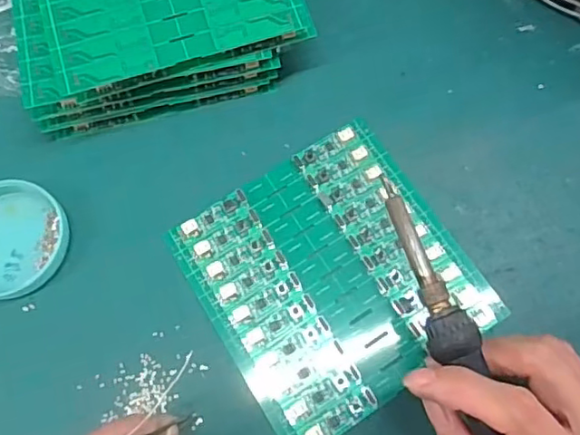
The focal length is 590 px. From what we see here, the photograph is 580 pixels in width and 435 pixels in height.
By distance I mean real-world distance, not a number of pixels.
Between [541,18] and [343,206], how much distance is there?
0.18 metres

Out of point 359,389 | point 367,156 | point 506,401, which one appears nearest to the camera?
point 506,401

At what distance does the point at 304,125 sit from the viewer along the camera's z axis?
35.3 cm

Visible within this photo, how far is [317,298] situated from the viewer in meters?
0.32

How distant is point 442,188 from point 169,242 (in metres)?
0.16

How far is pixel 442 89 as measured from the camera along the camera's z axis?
355 mm

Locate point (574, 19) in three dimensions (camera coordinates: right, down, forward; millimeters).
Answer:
(181, -126, 363)

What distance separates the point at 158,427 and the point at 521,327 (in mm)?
190

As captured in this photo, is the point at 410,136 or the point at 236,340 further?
the point at 410,136

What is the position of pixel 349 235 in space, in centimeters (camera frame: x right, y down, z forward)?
(3.3, 1.0, 32.9)

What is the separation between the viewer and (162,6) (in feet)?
1.04

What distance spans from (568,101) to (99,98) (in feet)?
0.91

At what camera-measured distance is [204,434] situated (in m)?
0.31

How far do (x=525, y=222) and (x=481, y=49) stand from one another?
114 millimetres

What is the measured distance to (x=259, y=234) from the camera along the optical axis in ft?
1.09

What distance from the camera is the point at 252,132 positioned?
1.160 feet

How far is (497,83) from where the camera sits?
0.36 meters

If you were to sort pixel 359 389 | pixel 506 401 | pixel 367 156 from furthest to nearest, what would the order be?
pixel 367 156
pixel 359 389
pixel 506 401

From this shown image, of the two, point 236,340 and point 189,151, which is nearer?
point 236,340

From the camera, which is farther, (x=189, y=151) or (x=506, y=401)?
(x=189, y=151)

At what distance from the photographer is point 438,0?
0.37 meters

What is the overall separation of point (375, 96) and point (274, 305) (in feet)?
0.46

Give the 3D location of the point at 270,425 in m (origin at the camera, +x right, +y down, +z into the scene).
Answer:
(-0.010, 0.105, 0.305)
